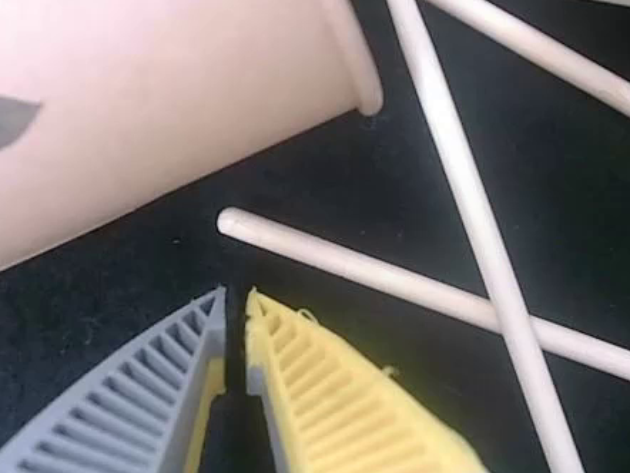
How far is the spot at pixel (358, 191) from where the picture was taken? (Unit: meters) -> About 0.131 meters.
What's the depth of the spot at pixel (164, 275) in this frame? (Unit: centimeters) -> About 13.0 centimeters.
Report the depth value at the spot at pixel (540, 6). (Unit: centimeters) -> About 13.0 centimeters.
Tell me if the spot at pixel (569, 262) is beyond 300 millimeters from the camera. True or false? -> False.
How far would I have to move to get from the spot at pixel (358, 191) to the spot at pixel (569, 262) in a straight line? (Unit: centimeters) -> About 4.4 centimeters.
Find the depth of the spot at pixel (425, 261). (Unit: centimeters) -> About 13.2 centimeters.
